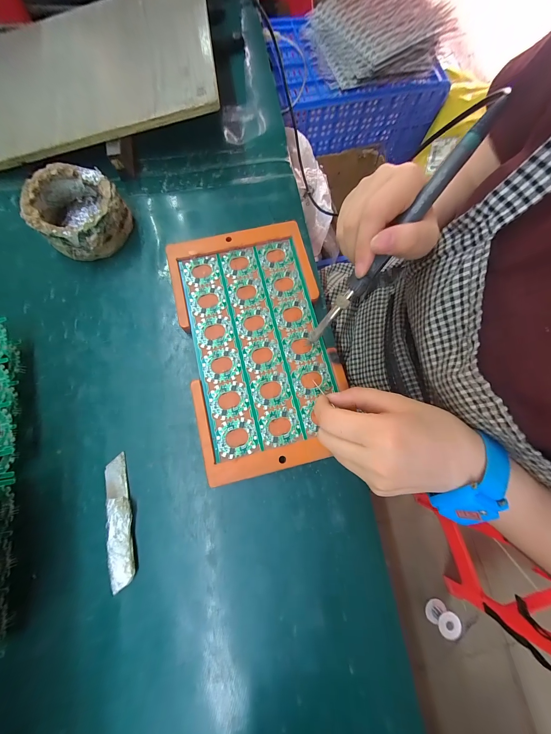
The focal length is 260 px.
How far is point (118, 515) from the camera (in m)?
0.215
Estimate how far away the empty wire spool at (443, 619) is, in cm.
79.5
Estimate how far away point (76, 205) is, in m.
0.243
